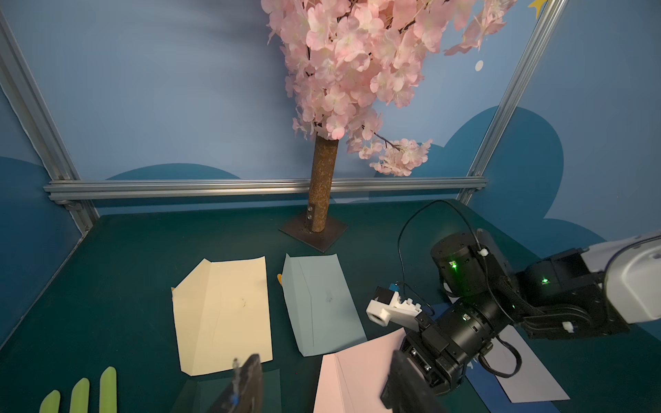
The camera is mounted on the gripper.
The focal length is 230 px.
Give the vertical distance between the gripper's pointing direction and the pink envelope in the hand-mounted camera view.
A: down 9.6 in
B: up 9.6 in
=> A
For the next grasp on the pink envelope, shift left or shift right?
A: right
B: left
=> A
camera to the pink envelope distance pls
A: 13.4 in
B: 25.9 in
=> A
